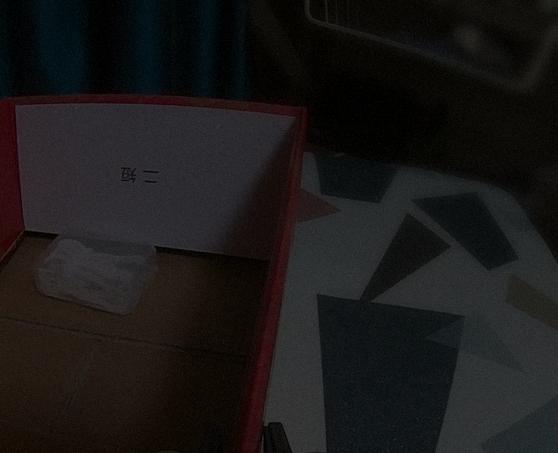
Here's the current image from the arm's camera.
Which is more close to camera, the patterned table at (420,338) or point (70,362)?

point (70,362)

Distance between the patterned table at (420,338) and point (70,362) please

about 23.7 centimeters

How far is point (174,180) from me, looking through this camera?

about 32.4 centimeters

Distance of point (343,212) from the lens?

about 45.2 centimeters

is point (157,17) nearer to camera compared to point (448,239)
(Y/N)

N

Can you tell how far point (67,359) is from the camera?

about 25.6 centimeters

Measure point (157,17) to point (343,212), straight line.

about 34.0 centimeters

